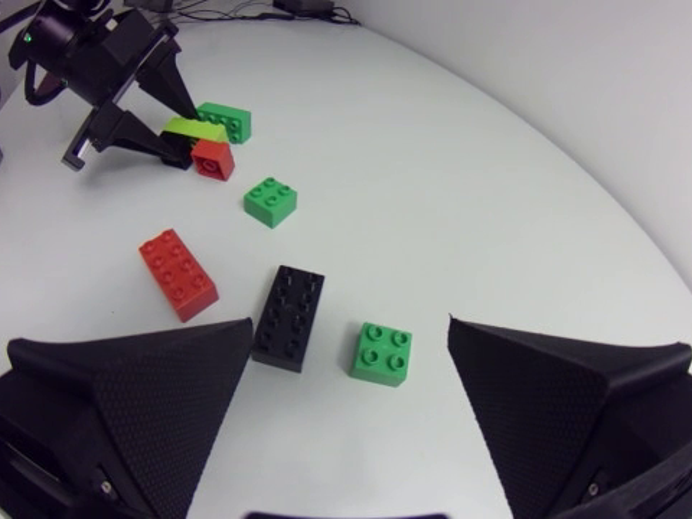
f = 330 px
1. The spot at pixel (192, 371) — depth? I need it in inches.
Approximately 2.8 in
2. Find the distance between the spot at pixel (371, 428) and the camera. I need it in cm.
Approximately 17.6 cm
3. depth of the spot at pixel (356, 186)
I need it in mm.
Approximately 307 mm
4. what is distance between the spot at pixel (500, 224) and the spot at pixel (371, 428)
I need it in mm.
Approximately 240 mm
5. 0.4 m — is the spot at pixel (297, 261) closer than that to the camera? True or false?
True
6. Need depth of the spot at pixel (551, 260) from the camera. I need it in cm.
Approximately 29.1 cm
